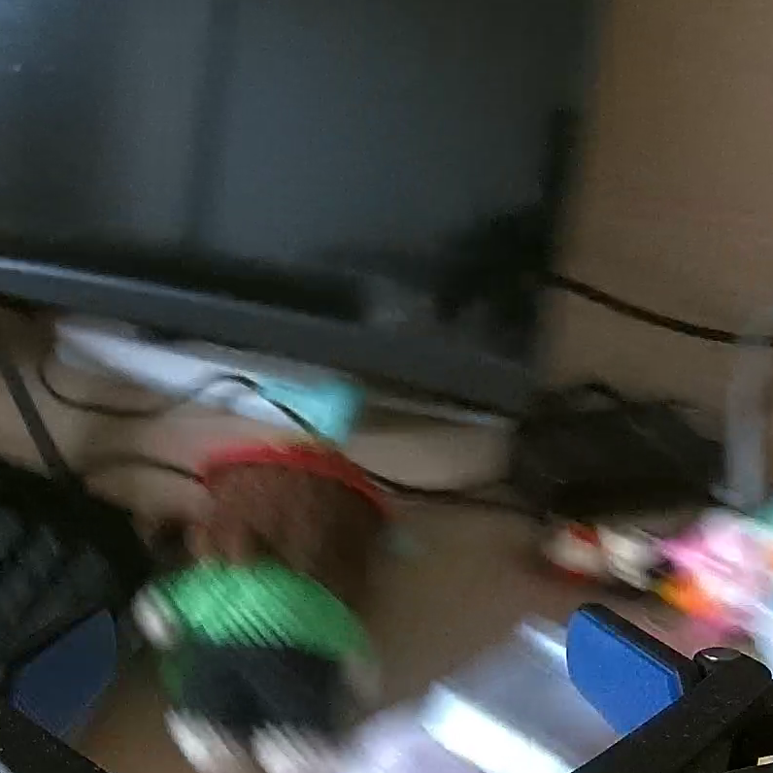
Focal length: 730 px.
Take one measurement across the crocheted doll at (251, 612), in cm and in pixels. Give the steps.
Real span ≈ 7.4 cm
Edges: (135, 606), (359, 619)
Span in the image = √((359 - 135)² + (619 - 606)²) = 224 px
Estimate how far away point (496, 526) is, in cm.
32.9
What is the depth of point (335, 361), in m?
0.27
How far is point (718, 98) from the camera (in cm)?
29.2
